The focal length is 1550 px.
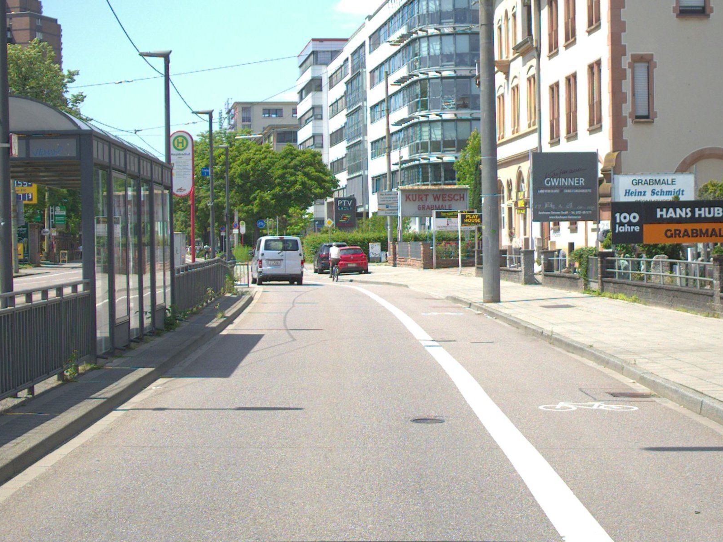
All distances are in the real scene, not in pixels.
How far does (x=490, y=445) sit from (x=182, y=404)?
12.6 feet

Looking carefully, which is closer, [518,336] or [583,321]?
[518,336]

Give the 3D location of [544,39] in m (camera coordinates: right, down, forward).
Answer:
(7.28, -9.12, 61.34)

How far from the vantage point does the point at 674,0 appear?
49.1 m

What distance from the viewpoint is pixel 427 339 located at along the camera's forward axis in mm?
23629

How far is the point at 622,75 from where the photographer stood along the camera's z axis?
163 feet

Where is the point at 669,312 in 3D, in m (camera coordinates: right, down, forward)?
(5.39, 0.72, 26.98)

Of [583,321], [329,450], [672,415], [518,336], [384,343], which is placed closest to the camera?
[329,450]

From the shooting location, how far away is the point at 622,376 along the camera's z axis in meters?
17.1

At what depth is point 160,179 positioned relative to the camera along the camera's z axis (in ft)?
74.2

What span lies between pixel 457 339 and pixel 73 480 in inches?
558

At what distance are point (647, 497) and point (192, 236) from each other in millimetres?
19917

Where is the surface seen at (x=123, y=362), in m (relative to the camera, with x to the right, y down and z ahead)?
(-2.69, 1.03, 17.55)

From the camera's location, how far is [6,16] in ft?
44.4

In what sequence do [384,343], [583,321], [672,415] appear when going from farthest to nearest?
[583,321]
[384,343]
[672,415]

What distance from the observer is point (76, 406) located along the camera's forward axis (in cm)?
1312

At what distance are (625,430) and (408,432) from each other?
1.74 meters

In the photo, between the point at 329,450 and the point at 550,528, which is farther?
the point at 329,450

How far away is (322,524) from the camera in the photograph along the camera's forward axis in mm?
8257

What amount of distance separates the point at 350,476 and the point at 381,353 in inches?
415

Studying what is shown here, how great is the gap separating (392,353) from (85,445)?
938 cm

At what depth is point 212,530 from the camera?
8.07 metres

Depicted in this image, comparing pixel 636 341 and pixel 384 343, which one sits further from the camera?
pixel 384 343
